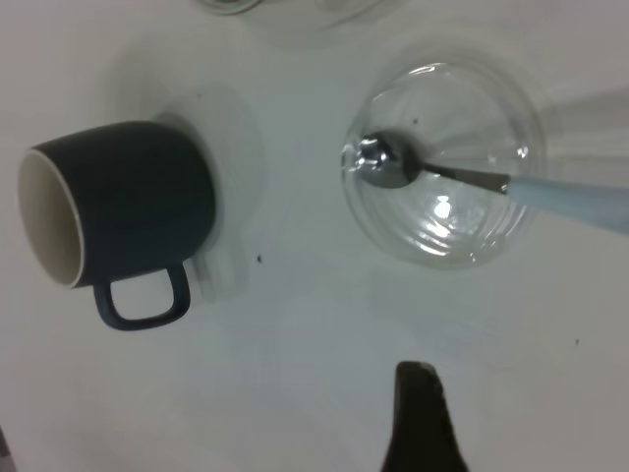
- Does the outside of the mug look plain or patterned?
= Plain, with no visible pattern
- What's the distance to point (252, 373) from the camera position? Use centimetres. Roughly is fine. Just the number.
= 39
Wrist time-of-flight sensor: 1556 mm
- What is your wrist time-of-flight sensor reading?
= 1556 mm
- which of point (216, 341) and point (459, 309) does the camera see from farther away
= point (216, 341)
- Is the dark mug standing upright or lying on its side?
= The dark mug is lying on its side.
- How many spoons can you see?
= One
